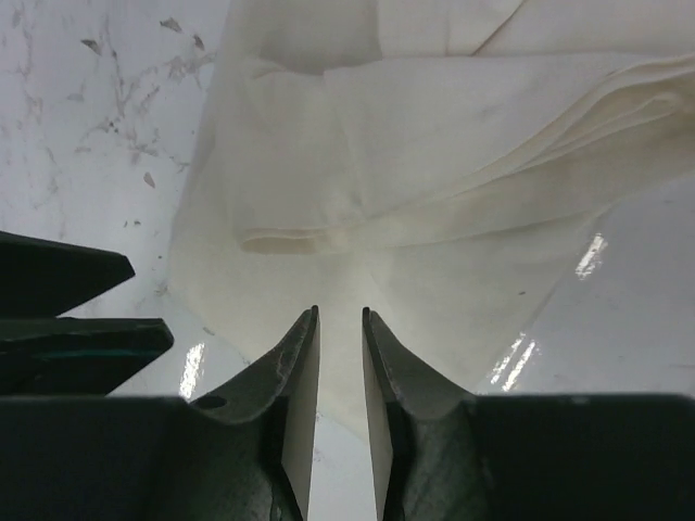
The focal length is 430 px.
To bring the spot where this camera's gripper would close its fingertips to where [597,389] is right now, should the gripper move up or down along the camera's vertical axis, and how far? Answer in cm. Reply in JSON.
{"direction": "down", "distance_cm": 3.8}

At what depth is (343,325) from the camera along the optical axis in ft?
0.78

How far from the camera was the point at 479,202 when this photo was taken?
0.529 feet

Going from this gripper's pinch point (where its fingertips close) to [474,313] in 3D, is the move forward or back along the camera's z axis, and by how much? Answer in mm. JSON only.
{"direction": "forward", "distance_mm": 55}

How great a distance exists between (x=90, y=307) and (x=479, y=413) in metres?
0.36

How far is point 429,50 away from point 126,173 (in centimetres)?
20.9

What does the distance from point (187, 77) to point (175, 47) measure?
18 millimetres

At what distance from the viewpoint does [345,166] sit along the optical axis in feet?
0.56

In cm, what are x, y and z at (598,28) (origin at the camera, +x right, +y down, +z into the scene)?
(9.5, -8.7, 15.8)

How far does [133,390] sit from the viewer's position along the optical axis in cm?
33.3

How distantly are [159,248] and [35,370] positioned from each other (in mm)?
164

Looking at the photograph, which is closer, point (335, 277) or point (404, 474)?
point (404, 474)

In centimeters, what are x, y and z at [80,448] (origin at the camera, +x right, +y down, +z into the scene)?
(-2.0, 1.4, 3.2)

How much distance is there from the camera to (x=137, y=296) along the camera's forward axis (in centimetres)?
30.2

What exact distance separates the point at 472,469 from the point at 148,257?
294 millimetres

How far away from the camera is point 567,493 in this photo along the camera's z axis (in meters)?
0.03

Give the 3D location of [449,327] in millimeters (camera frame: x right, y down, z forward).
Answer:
(51, 33, 210)

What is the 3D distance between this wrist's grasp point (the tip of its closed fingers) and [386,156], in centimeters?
6.4

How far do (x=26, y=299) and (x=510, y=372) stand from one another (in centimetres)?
21.6

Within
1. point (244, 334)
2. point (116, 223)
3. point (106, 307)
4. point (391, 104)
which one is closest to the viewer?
point (391, 104)

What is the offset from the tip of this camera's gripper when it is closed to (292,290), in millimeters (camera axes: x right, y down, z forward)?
(-28, -4, 96)

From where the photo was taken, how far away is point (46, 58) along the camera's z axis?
0.911ft

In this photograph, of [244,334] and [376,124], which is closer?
[376,124]

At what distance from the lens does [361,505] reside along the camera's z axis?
27.1 centimetres

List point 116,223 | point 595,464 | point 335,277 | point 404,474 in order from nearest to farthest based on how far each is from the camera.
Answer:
1. point 595,464
2. point 404,474
3. point 335,277
4. point 116,223

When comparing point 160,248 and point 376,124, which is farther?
point 160,248

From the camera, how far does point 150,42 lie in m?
0.24
